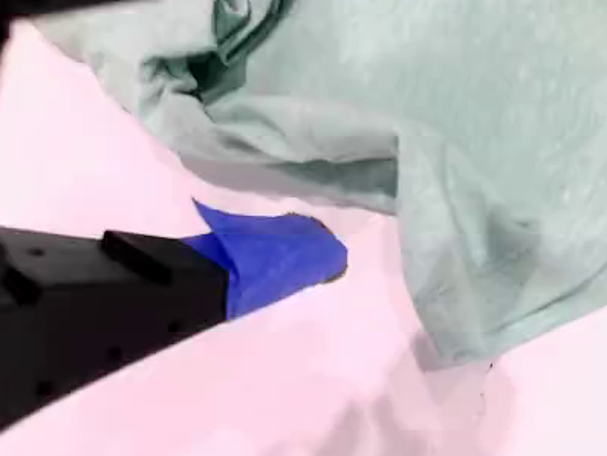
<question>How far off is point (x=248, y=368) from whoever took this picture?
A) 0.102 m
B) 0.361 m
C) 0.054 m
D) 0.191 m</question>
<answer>D</answer>
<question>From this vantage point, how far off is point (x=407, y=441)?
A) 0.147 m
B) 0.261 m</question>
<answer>A</answer>
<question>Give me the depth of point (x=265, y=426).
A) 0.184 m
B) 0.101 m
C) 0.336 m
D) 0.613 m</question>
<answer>A</answer>
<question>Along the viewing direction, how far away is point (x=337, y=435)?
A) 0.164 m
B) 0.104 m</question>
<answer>A</answer>
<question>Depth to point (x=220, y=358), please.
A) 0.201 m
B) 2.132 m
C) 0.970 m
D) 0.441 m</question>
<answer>A</answer>
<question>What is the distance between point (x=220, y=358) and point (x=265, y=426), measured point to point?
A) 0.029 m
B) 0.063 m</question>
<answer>A</answer>
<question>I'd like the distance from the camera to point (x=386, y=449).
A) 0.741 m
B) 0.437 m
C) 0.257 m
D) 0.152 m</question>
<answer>D</answer>
